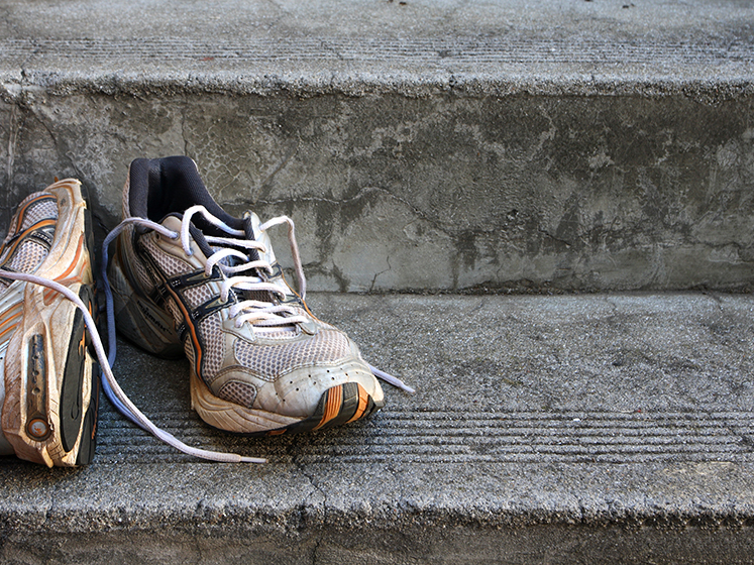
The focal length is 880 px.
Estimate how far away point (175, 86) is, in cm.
69.2
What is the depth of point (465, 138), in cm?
70.6
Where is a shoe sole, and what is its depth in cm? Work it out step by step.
Location: (56, 352)
Edges: (44, 464), (72, 183)
Size in pixels = √((72 − 44)² + (464 − 183)²) = 282 px
Actual size ≈ 16.0 cm
Distance from the camera = focal length × actual size / size in pixels = 880 × 16.0 / 282 = 49.9 cm
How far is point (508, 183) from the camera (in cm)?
71.2
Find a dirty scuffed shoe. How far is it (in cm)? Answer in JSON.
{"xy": [10, 347], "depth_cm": 49.1}
